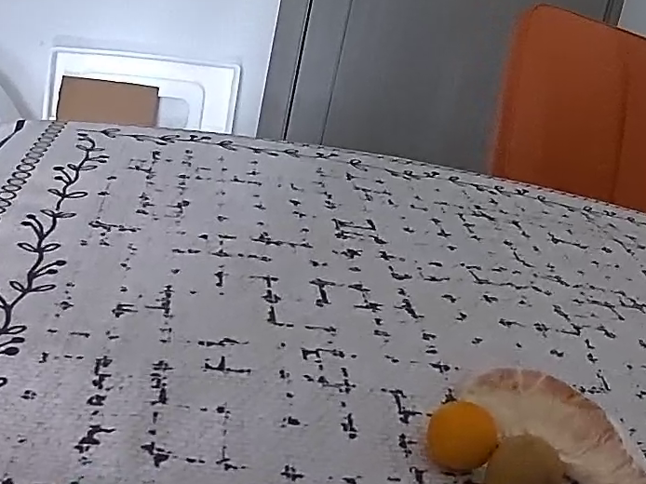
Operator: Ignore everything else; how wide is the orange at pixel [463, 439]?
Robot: Somewhere near 25mm.
